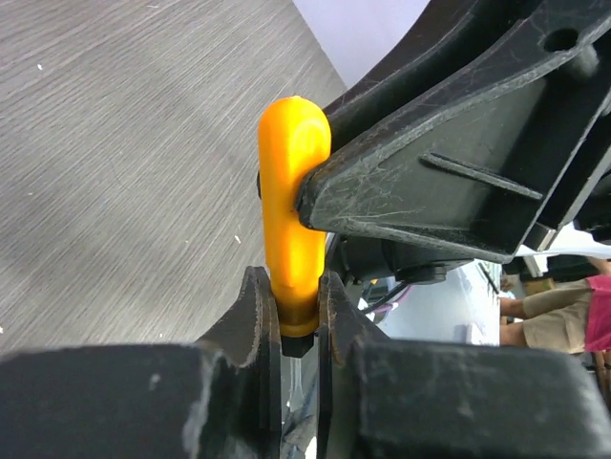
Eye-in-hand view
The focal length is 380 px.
Question: Is the point at <182, 176> nearer than 14 centimetres to the camera or not? Return a boolean.
Answer: False

Question: What's the depth to the point at <304, 148>? (Unit: cm)
Answer: 8.7 centimetres.

Question: Which sits closer to the camera, the point at <151, 65> or the point at <572, 80>, in this frame?
Answer: The point at <572, 80>.

Question: Checking: how far is the point at <510, 236> from my camera right now? (Unit: cm)
Answer: 12.3 centimetres.

